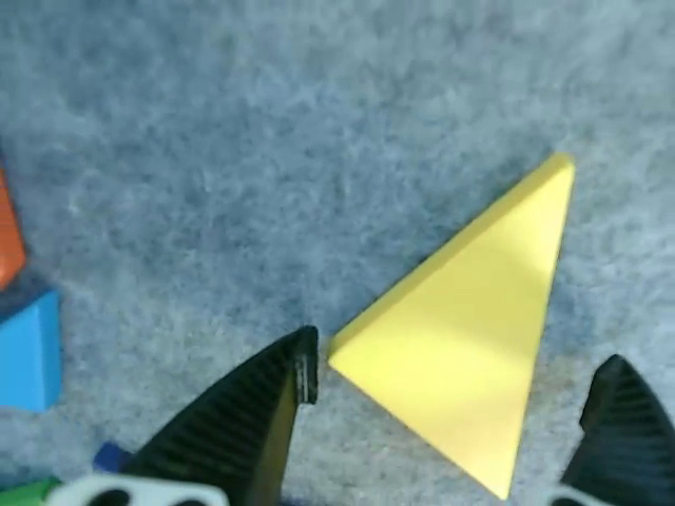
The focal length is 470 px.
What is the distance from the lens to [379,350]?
114mm

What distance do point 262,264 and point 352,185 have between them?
0.096ft

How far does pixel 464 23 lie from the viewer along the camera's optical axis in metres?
0.088

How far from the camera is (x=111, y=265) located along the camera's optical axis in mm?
115

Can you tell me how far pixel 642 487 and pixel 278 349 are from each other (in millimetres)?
72

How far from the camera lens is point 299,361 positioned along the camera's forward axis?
0.352ft

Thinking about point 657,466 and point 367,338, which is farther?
point 367,338

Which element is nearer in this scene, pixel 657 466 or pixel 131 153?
pixel 657 466

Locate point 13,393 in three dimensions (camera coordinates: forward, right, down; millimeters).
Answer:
(122, -86, 36)

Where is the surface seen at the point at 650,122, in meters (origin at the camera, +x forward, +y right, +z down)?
(0.094, 0.059, -0.026)

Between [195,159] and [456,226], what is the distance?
0.058 metres

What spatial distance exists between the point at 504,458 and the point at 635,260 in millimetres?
61

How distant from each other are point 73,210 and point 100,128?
2.2 centimetres

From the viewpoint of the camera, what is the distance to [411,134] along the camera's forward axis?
0.097 meters

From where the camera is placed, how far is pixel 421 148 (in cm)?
9.8

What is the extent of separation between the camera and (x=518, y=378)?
116 mm

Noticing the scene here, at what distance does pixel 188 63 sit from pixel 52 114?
1.26 inches

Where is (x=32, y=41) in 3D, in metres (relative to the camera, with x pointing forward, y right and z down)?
(0.093, -0.062, -0.042)

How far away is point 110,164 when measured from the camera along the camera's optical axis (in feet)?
0.340

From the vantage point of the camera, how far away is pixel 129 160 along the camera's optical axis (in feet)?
0.338
